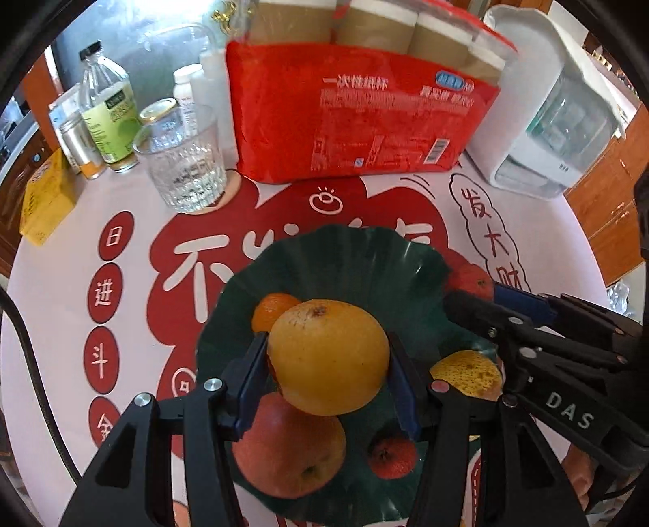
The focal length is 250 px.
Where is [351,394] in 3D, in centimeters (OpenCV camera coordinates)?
(1.1, 4.6, 8.7)

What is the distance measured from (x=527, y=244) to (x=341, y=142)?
29.5 cm

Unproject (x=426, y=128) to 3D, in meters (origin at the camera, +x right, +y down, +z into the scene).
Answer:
(0.107, -0.151, 0.209)

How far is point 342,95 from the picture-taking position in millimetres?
158

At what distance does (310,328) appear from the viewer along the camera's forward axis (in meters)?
0.090

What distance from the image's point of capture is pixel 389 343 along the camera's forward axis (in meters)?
0.105

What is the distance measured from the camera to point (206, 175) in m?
0.209

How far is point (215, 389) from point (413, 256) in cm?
18.3

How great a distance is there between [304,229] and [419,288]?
4.58 inches

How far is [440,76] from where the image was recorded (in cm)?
14.7

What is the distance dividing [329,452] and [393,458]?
5.4cm

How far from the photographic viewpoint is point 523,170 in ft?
0.859

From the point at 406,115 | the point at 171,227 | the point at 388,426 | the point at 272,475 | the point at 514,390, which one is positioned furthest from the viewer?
the point at 171,227

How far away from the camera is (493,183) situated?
0.297m

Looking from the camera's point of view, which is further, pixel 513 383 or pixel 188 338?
pixel 188 338

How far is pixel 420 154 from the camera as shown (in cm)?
24.8

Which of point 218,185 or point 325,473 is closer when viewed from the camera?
point 325,473

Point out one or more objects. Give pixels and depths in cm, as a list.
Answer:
- green plate [345,260]: 19.9 cm
- yellow fruit [327,357]: 8.6 cm
